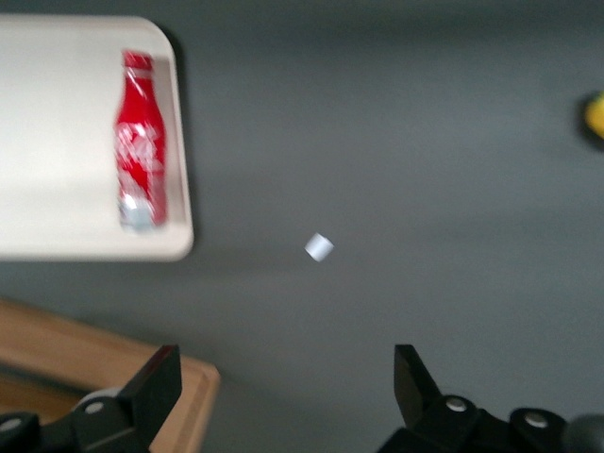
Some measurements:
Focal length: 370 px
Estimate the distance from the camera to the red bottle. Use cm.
I'd estimate 36.9cm.
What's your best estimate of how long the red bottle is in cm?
around 18.6cm
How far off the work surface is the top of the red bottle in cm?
It reaches 4.9cm.
